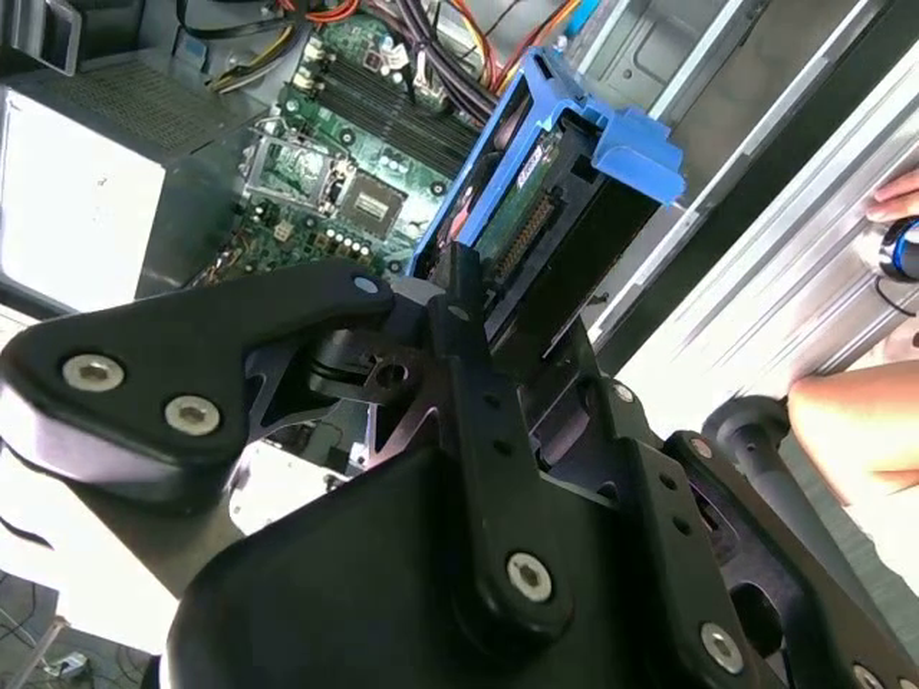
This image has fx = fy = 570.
Operator: Could you tell me whether the processor chip located at column 371, row 204 would fit into a gap 0.08 m wide? (yes/no)
Robot: Yes.
Operator: Along the viewing direction, how far away is the processor chip located at column 371, row 204? A rough figure will do.
Robot: ~0.43 m.
